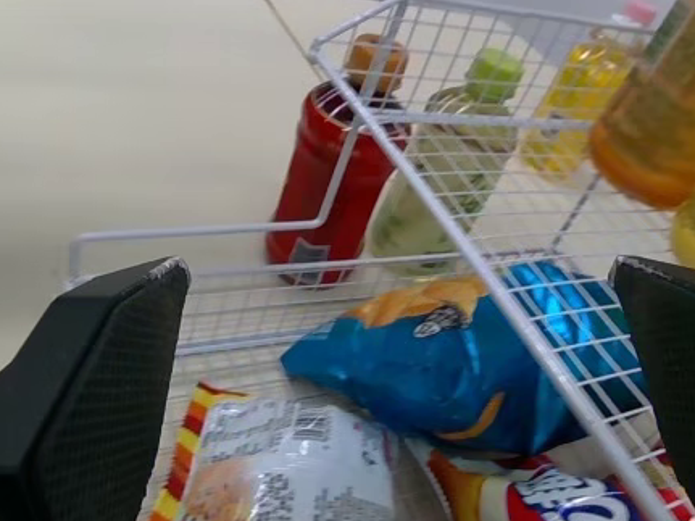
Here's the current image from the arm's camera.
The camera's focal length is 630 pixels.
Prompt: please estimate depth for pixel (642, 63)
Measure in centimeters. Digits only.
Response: 25.6

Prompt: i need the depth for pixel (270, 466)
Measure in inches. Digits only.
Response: 9.7

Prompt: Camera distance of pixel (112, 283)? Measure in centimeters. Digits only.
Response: 8.3

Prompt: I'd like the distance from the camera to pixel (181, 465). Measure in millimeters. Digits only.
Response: 258

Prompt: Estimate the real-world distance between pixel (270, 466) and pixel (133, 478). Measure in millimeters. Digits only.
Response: 174

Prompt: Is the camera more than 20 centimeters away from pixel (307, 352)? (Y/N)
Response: Y.

